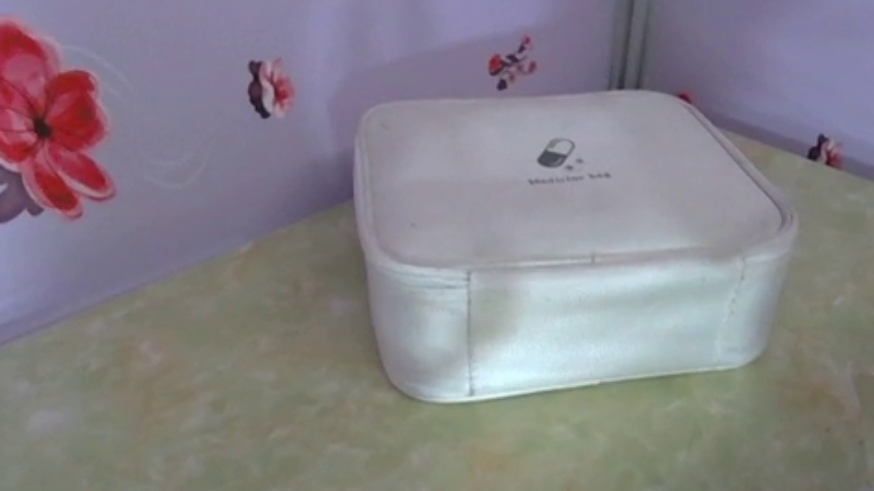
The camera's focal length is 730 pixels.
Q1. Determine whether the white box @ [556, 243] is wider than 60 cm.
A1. no

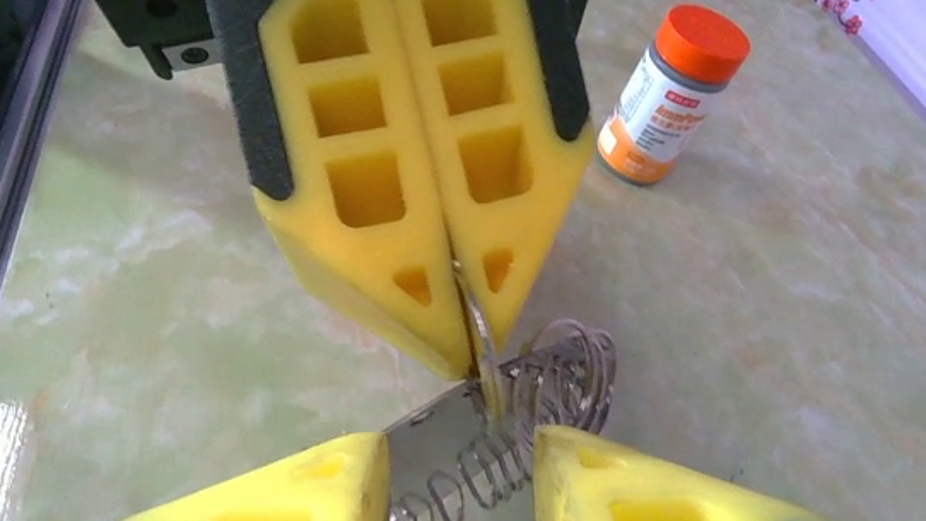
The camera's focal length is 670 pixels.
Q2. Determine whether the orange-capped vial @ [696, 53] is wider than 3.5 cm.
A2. yes

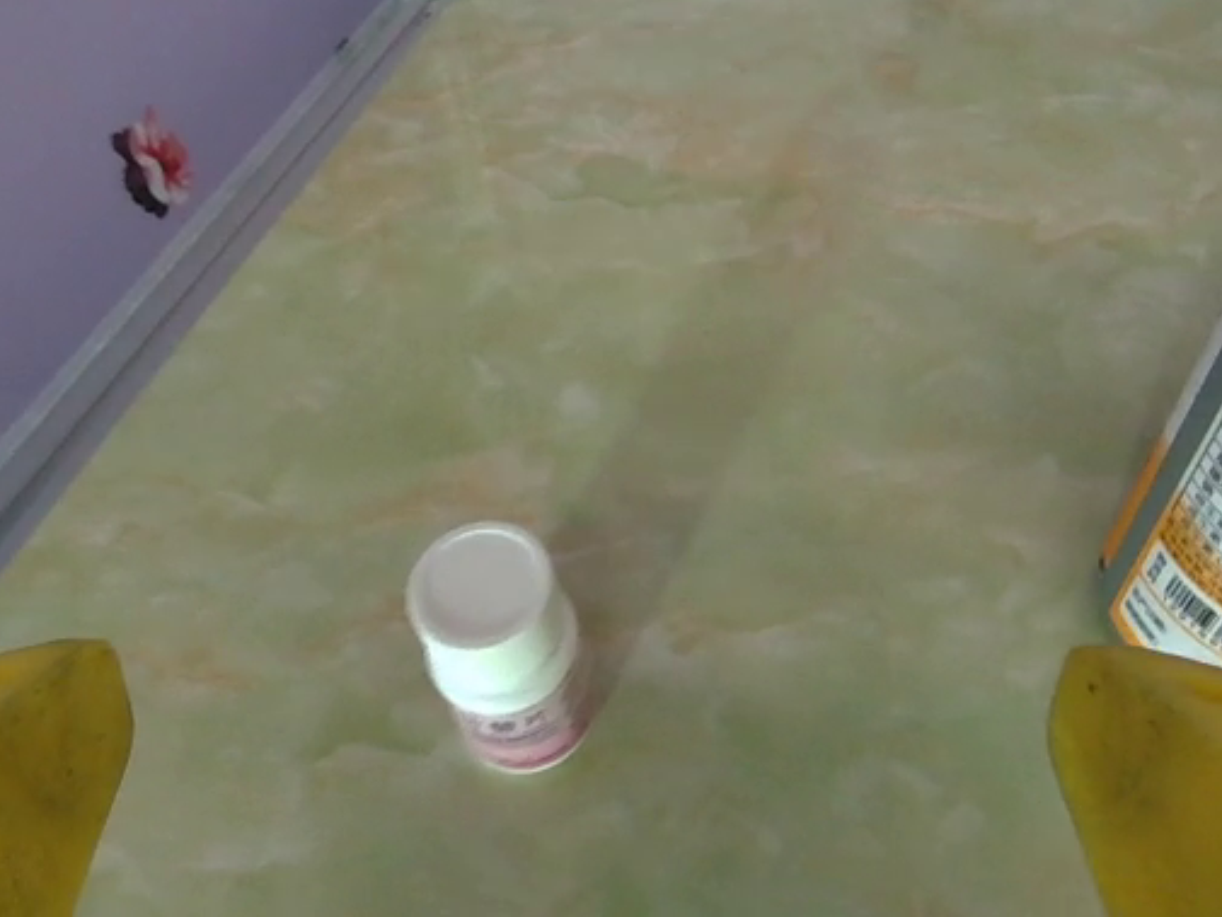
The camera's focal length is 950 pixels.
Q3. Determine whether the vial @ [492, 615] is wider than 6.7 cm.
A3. no

